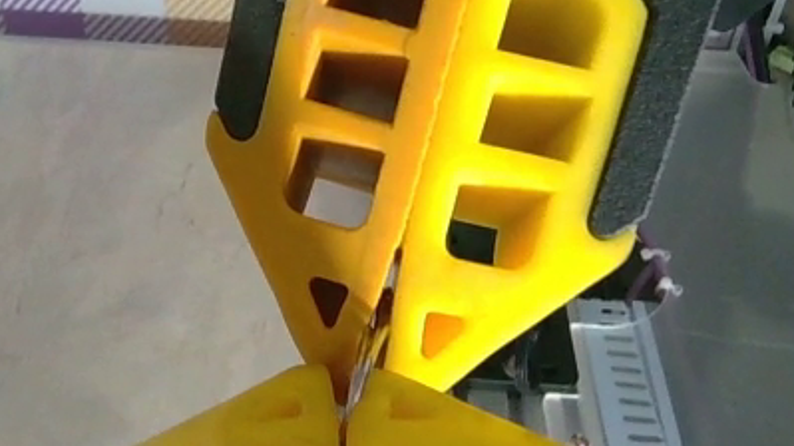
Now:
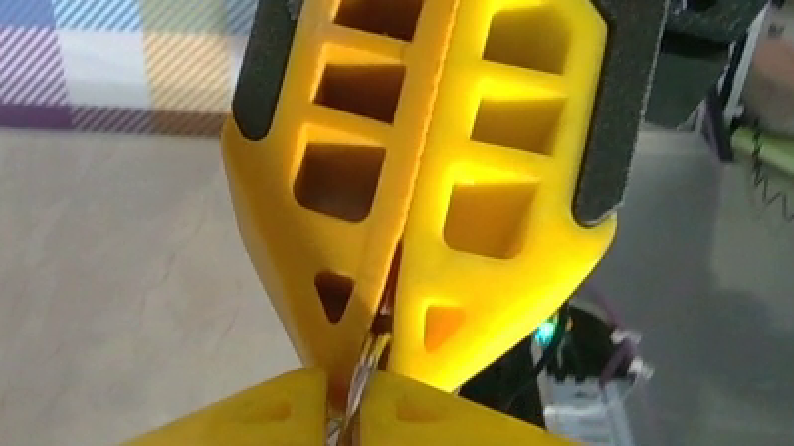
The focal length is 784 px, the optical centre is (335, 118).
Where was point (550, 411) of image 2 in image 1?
[575, 326]
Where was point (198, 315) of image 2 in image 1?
[216, 224]
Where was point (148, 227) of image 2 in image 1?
[164, 136]
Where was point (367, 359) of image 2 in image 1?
moved
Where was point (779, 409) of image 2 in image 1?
out of view
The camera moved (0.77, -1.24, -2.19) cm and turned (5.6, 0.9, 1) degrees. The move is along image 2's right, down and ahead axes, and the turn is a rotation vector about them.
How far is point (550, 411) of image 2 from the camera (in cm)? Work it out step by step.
Same point in image 1: (575, 326)
Lens distortion: small
Without the rotation = (575, 326) rotated by (-5.6, -0.9, -1) degrees = (573, 405)
Parallax in x = 573 − 550 = 23 px
Pixels from centre = 573 − 335 = 238 px
Depth = (focal length × move right − pixels from centre × move ahead) / parallax = (784 × 0.77 − 238 × (-2.19)) / 23 = (603.68 − (-521.22)) / 23 = 1124.9 / 23 = 48.9 cm
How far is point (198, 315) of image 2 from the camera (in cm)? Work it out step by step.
Same point in image 1: (216, 224)
Lens distortion: small
Without the rotation = (216, 224) rotated by (-5.6, -0.9, -1) degrees = (204, 306)
Parallax in y = 306 − 315 = -9 px, too small to triangulate
Estimated depth ≈ 54.9 cm
